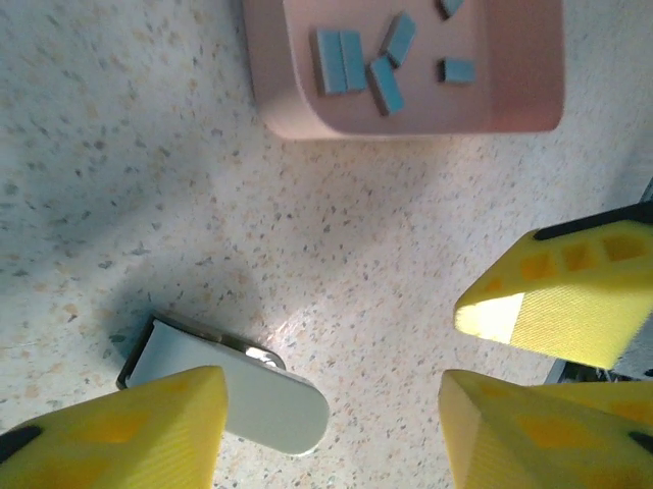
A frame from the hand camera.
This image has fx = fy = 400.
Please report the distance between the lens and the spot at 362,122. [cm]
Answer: 19.4 centimetres
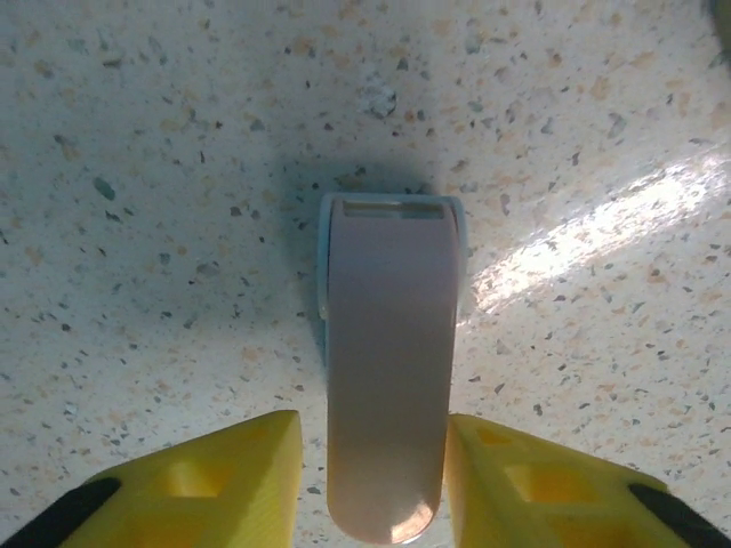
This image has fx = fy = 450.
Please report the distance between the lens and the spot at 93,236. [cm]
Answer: 10.4 centimetres
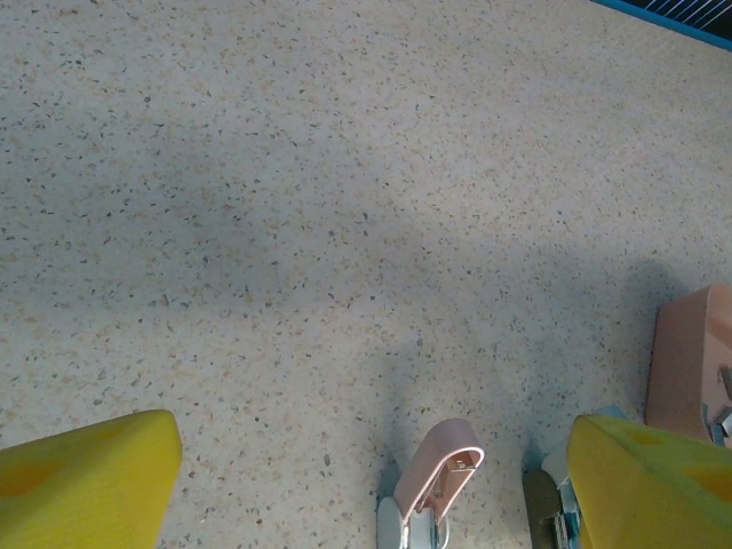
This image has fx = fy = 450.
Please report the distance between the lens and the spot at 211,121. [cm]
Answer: 25.5 centimetres
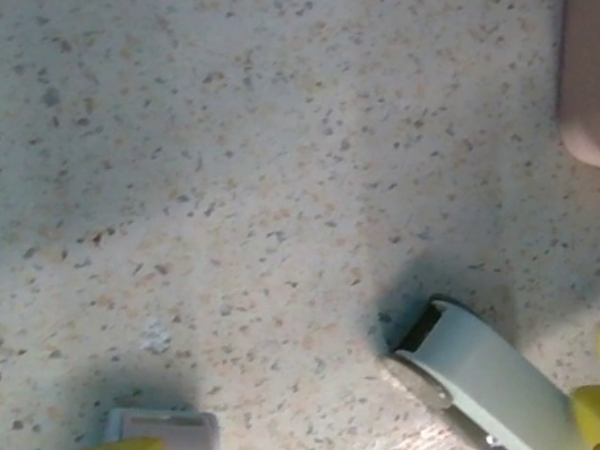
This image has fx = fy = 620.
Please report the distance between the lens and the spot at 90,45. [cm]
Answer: 17.7 centimetres
